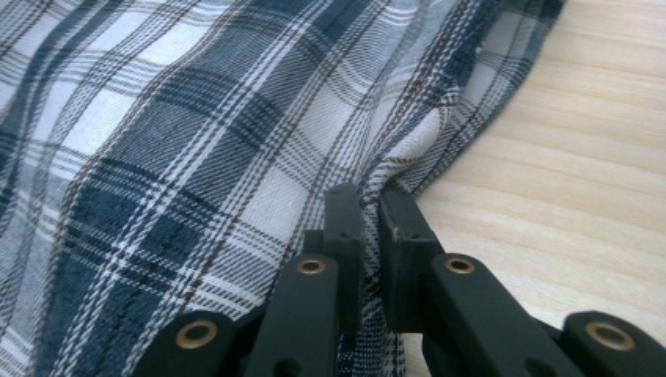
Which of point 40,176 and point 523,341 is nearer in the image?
point 523,341

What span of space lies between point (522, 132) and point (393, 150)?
6.8 centimetres

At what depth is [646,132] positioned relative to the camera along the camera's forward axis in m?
0.12

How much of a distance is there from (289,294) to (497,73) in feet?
0.34

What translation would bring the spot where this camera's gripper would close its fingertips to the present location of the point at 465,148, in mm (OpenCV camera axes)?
(36, -20, 3)

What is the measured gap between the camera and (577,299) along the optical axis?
0.10 m

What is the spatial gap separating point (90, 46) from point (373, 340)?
0.16m

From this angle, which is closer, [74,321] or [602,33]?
[74,321]

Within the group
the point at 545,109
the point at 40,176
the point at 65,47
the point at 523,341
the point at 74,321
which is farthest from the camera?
the point at 65,47

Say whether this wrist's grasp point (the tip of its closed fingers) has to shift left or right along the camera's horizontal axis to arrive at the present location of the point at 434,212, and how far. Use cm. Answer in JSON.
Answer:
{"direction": "right", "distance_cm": 2.5}

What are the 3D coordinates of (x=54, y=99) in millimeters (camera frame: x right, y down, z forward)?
(-103, -33, 125)

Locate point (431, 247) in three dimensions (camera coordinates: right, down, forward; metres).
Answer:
(0.019, 0.012, 0.067)

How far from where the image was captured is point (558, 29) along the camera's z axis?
0.485ft

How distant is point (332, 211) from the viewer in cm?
8.0

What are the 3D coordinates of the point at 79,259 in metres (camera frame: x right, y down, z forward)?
(-0.066, 0.018, 0.088)

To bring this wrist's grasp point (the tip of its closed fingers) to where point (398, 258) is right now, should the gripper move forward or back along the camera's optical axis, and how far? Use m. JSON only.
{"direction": "back", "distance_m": 0.044}

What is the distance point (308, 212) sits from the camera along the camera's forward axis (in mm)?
95

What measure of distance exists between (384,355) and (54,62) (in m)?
0.17

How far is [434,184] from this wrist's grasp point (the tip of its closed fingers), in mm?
26

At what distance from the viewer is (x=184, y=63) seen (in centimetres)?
12.1

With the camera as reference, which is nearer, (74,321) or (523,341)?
(523,341)

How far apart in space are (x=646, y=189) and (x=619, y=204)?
0.01 metres

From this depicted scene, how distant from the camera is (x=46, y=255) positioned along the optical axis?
9.1cm

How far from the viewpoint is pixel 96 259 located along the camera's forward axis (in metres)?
0.09

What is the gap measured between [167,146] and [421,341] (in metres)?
0.09

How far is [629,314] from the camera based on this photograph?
0.10m

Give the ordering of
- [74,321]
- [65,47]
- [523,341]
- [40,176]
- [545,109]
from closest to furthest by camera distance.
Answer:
[523,341] → [74,321] → [40,176] → [545,109] → [65,47]
